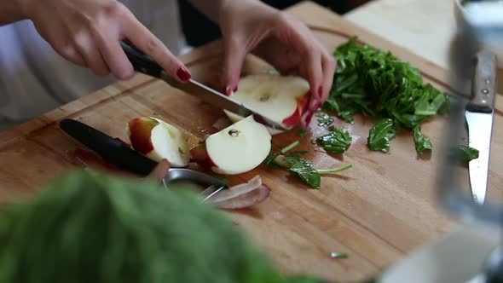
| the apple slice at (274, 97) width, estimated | 6.8 centimetres. |
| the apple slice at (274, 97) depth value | 87.6 centimetres. |
